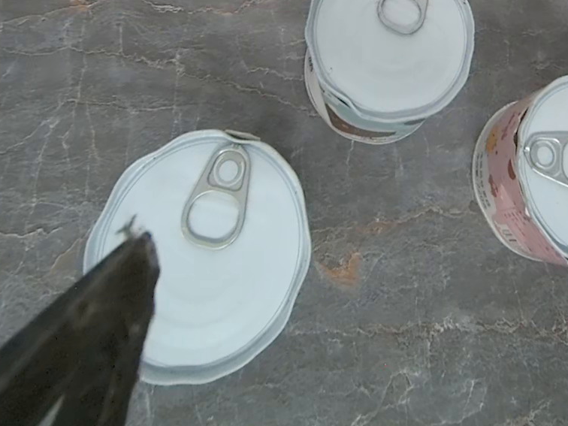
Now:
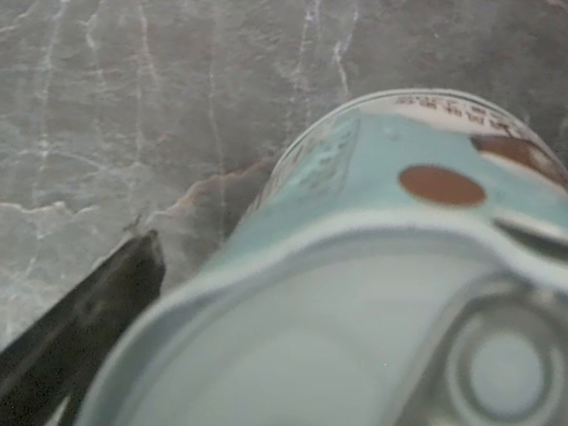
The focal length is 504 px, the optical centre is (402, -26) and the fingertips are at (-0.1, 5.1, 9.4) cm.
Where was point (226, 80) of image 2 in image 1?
[134, 155]
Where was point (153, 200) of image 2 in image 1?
[91, 220]
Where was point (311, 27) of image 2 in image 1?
[177, 126]
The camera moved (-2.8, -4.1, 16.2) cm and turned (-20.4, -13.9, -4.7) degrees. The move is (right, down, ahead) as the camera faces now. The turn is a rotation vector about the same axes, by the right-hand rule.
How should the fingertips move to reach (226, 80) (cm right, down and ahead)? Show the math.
Match in image 1: (134, 155)
Lens distortion: small, but non-square pixels can throw off triangulation
Estimated depth ~ 10.9 cm
Right of the camera = (x - centre x) * depth / focal length = (226 - 402) * 10.9 / 504 = -3.8 cm
Down from the camera = (y - centre y) * depth / focal length = (80 - (-26)) * 10.9 / 504 = 2.3 cm
From the fingertips = (right, down, depth) - fingertips = (-3.8, 2.3, 10.9) - (-0.1, 5.1, 9.4) = (-3.7, -2.8, 1.5) cm
Between the fingers? no
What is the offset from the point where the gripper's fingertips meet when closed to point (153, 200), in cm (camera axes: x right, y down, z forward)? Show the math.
Match in image 1: (91, 220)
Lens distortion: small
Corrected for the turn = (91, 220) rotated by (20.4, 13.9, 4.7) degrees = (251, -7)
Parallax in y = -7 - 200 = -207 px
Pixels from centre = -7 - (-26) = 19 px
Depth = (focal length * move down - pixels from centre * move ahead) / parallax = (504 * (-4.1) - 19 * 16.2) / (-207) = (-2066.4 - 307.8) / (-207) = -2374.2 / (-207) = 11.5 cm
Right of the camera ~ -5.7 cm
Down from the camera ~ 4.9 cm
From the fingertips = (right, down, depth) - fingertips = (-5.7, 4.9, 11.5) - (-0.1, 5.1, 9.4) = (-5.6, -0.2, 2.1) cm
Between the fingers? no
